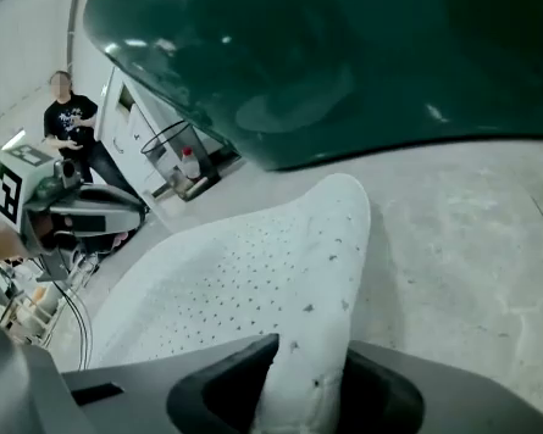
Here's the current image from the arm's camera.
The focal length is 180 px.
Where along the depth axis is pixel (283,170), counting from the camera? I'd say 17.2 in.
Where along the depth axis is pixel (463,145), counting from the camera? I'd say 7.7 in.
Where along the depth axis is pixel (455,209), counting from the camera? I'd say 4.9 in.
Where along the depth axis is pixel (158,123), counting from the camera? I'd say 27.4 in.
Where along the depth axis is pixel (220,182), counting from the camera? I'd say 27.2 in.
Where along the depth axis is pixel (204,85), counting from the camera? I'd say 11.4 in.
